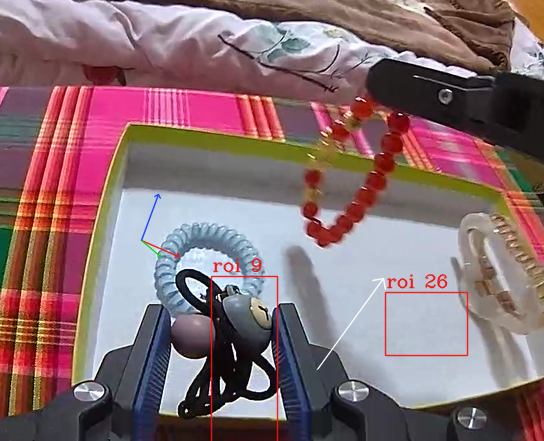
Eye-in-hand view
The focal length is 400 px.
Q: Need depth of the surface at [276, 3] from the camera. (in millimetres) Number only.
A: 615
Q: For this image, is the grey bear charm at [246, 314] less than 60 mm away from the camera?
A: No
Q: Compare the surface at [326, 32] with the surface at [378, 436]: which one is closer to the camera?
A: surface at [378, 436]
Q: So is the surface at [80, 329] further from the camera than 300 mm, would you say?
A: No
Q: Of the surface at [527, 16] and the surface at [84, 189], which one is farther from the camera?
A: surface at [527, 16]
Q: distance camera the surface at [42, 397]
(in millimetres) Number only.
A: 132
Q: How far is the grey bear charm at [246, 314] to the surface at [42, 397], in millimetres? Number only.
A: 96
